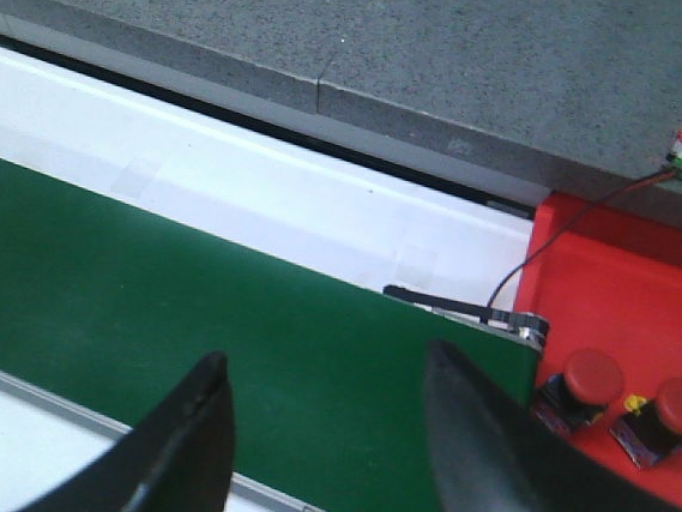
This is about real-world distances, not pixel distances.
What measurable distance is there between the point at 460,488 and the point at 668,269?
0.505m

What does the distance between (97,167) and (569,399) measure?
44.8 cm

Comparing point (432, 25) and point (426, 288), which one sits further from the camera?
point (432, 25)

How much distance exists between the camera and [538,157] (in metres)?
0.473

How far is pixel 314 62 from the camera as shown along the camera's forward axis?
1.668 ft

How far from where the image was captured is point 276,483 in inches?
13.83

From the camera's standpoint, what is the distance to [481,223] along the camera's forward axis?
21.36 inches

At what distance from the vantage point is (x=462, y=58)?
0.521m

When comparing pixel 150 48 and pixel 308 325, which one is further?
pixel 150 48

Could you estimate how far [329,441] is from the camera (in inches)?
14.39

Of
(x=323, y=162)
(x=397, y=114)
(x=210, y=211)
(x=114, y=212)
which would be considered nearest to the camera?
(x=114, y=212)

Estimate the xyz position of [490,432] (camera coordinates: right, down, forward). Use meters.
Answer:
(0.020, 0.024, 0.081)

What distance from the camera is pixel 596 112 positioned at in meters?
0.492

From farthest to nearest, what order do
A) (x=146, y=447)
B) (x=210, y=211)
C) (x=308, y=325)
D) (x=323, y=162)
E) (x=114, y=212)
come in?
(x=323, y=162) → (x=210, y=211) → (x=114, y=212) → (x=308, y=325) → (x=146, y=447)

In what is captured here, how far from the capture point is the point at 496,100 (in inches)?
19.48

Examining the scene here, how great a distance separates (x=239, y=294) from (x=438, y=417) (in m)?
0.323

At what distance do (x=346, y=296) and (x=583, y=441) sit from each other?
20.0cm

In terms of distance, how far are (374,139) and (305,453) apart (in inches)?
11.68

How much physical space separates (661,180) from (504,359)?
19.1 cm

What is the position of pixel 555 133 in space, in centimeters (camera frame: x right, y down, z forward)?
(17.1, -9.8, 47.7)

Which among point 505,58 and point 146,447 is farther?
point 505,58

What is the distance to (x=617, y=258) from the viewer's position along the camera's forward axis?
527 mm

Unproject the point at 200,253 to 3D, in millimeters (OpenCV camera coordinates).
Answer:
(-103, -2, 429)
